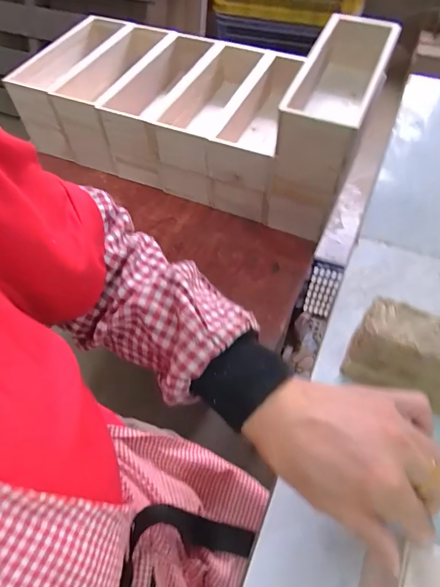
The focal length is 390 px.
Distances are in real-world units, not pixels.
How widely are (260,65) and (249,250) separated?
1.400 feet

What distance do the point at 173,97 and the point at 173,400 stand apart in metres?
0.747

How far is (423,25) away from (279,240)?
4.783 ft

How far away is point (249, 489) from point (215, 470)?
0.139ft

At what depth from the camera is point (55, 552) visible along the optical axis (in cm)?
14.7

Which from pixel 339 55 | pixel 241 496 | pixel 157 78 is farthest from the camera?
pixel 157 78

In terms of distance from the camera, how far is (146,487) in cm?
36.8

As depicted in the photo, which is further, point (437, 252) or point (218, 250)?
point (218, 250)

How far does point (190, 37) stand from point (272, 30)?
983 mm

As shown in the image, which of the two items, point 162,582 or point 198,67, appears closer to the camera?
point 162,582

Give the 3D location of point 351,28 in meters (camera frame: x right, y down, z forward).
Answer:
(0.253, -0.512, 0.750)

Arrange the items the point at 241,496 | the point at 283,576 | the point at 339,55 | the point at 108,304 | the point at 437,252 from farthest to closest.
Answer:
the point at 339,55, the point at 437,252, the point at 241,496, the point at 283,576, the point at 108,304

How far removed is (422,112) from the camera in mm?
636

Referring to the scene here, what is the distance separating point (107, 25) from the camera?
3.274 feet

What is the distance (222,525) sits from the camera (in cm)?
40.0

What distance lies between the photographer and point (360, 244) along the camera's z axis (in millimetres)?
504

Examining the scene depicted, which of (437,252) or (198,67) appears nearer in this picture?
(437,252)

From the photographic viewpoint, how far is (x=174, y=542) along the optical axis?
1.158ft

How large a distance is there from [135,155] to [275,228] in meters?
0.345

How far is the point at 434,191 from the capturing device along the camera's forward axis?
0.542 metres

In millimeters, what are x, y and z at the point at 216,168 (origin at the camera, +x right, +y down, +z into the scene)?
(-7, -249, 769)

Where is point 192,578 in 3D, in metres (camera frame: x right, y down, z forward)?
(-0.026, 0.273, 0.370)

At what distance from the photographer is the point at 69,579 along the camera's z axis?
0.150 metres
